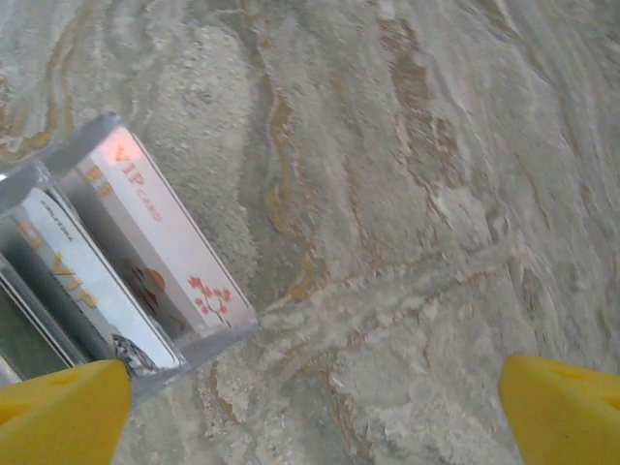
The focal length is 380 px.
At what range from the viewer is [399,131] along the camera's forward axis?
24.8 cm

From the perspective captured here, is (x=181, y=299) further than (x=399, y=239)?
No

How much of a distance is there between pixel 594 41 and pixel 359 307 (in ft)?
0.94

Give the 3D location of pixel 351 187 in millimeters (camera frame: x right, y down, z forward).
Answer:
(25, -29, 238)

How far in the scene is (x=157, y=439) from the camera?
8.07 inches

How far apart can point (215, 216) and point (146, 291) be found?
0.06 metres

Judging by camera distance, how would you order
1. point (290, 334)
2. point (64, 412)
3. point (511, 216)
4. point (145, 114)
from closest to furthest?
point (64, 412), point (145, 114), point (290, 334), point (511, 216)

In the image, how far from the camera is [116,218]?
157mm

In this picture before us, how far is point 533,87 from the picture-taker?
0.28 m

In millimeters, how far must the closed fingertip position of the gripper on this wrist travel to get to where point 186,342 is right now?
88

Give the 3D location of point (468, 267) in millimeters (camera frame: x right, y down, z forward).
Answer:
(110, 25, 265)

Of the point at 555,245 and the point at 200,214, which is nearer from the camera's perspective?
the point at 200,214

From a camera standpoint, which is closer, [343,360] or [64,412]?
[64,412]

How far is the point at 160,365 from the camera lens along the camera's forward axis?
15.3cm

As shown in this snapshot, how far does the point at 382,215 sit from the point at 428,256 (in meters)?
0.04

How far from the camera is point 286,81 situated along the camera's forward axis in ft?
0.74

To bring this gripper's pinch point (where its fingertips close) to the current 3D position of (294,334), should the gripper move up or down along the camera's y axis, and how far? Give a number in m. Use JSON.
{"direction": "down", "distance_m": 0.026}

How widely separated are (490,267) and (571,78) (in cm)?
16.5

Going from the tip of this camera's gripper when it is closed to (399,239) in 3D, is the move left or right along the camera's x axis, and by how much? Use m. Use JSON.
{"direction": "right", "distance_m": 0.057}

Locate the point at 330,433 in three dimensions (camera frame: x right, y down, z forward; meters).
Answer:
(0.012, 0.126, 0.235)

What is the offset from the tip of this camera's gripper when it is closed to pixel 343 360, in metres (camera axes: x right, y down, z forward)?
(0.019, 0.045, 0.144)

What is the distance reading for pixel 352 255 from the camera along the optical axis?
0.783 ft

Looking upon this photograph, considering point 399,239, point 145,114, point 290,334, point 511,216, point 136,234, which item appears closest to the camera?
point 136,234

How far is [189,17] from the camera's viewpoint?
0.683ft

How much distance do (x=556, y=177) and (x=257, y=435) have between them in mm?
282

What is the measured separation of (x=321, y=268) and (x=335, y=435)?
106 millimetres

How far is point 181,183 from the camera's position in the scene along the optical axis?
0.21 meters
